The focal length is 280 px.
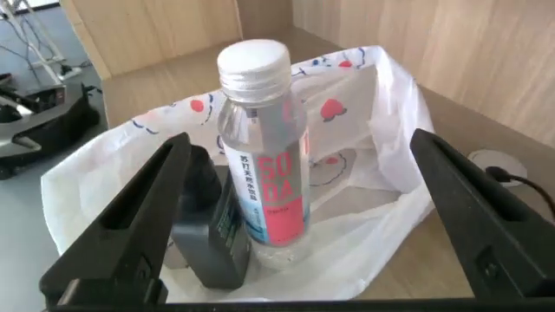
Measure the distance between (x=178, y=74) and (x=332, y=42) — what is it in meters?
0.34

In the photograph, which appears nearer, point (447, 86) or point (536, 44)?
point (536, 44)

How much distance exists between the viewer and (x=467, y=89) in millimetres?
396

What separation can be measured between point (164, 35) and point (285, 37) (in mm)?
278

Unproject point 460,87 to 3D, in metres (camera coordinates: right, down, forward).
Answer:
(0.263, -0.097, 0.405)

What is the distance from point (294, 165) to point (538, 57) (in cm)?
33.2

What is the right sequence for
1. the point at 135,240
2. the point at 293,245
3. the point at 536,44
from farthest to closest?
the point at 536,44 → the point at 293,245 → the point at 135,240

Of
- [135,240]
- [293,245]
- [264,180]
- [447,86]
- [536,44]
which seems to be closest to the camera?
[135,240]

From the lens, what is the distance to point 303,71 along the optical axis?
29.8cm

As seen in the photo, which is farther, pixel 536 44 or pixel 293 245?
pixel 536 44

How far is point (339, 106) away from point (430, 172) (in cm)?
23.1

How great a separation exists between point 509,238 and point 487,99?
15.54 inches

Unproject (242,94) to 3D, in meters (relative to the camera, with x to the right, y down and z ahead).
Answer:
(-0.018, -0.032, 0.150)

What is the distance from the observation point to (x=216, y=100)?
261 mm

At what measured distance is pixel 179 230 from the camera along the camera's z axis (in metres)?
0.20

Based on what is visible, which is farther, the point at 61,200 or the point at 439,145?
the point at 61,200

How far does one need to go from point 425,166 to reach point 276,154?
0.283 feet

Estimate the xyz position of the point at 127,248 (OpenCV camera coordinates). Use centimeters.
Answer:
(-3.7, 2.3, 6.9)

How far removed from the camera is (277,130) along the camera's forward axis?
0.17 meters

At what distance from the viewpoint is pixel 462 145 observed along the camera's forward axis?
1.310 feet

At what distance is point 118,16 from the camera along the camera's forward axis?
558 millimetres

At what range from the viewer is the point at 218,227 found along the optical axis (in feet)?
0.67

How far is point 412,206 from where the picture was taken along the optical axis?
0.26 meters
